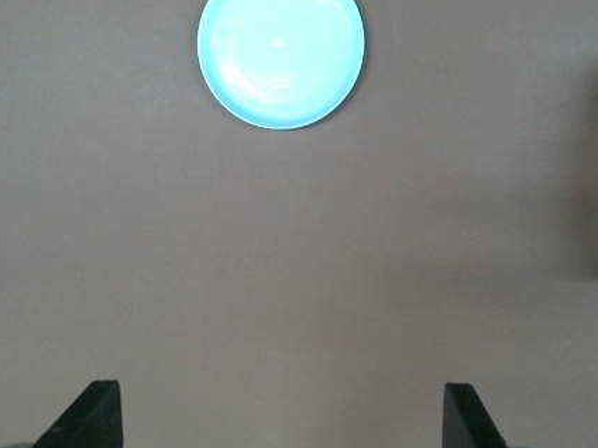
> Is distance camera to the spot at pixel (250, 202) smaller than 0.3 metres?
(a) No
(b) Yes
(a)
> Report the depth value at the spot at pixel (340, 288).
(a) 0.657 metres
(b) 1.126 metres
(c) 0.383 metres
(a)
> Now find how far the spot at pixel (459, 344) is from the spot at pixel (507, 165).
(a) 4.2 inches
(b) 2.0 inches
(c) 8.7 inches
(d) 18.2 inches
(c)
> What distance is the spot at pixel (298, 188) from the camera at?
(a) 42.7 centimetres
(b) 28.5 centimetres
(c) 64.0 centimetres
(c)
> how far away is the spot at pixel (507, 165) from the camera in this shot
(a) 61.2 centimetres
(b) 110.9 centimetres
(a)
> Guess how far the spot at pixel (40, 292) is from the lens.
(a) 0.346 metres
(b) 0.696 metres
(b)
